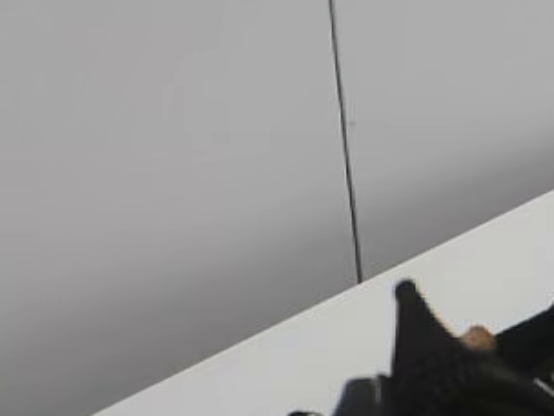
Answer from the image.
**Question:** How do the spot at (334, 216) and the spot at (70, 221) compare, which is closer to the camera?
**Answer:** The spot at (70, 221).

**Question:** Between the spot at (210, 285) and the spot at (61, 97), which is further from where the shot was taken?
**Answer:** The spot at (210, 285).

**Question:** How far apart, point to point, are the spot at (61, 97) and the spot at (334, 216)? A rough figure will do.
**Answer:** About 24 centimetres.

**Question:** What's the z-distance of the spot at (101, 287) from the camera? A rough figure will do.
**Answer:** About 65 centimetres.

